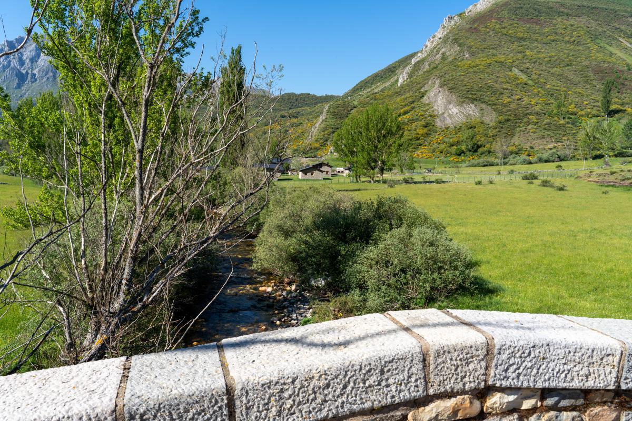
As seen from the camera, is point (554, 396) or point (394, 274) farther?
point (394, 274)

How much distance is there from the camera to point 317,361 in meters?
1.85

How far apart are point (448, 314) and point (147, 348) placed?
374cm

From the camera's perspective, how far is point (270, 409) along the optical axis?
1731mm

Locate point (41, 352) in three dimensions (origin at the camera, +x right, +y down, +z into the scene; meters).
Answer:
(-3.19, 1.66, 4.38)

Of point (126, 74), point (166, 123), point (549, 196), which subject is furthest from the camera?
point (549, 196)

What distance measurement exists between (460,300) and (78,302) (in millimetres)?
6400

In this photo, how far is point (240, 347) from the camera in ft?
6.64

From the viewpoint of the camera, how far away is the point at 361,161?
141 feet

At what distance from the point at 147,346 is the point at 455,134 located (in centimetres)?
8047

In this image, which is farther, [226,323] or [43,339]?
[226,323]

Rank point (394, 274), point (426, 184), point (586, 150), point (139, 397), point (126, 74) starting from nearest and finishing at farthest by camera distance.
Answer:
1. point (139, 397)
2. point (126, 74)
3. point (394, 274)
4. point (426, 184)
5. point (586, 150)

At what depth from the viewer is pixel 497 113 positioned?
7650cm

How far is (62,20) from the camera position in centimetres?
771

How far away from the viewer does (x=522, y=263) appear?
9.64 meters

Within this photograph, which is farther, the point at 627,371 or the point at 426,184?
the point at 426,184

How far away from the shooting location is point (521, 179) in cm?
3891

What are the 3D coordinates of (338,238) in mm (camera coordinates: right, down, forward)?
(598, 753, 10047)

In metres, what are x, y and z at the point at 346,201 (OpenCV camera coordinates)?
(1.04, -0.32, 12.84)

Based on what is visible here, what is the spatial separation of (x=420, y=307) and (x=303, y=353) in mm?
5630

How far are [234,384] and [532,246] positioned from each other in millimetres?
12355

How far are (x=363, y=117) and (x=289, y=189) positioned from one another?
2670 cm

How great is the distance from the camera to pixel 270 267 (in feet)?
36.1
